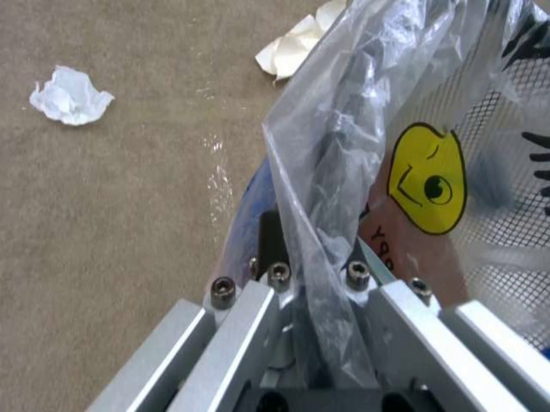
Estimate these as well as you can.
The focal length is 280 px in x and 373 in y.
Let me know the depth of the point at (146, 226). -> About 43.5 centimetres
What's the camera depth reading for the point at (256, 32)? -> About 66.3 centimetres
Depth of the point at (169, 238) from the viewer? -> About 43.8 centimetres
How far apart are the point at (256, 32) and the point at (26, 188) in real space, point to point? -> About 50.2 centimetres
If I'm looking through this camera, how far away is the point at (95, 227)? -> About 41.5 centimetres
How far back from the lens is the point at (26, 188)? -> About 40.7 centimetres
